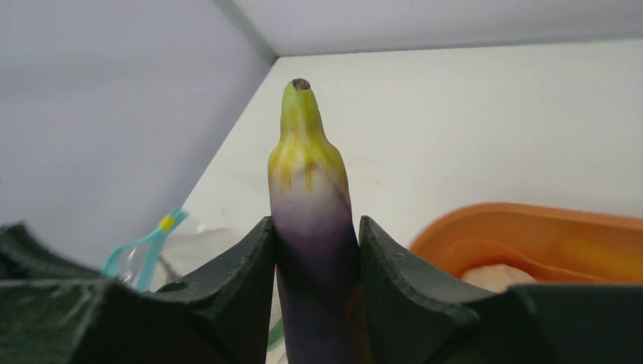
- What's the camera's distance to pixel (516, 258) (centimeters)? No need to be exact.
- I'd estimate 30 cm.
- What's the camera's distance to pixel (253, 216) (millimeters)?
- About 654 mm from the camera.
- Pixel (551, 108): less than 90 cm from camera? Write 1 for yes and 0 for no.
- 1
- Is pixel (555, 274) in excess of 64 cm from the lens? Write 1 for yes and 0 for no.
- 0
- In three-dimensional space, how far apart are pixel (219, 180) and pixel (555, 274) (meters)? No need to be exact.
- approx 0.67 m
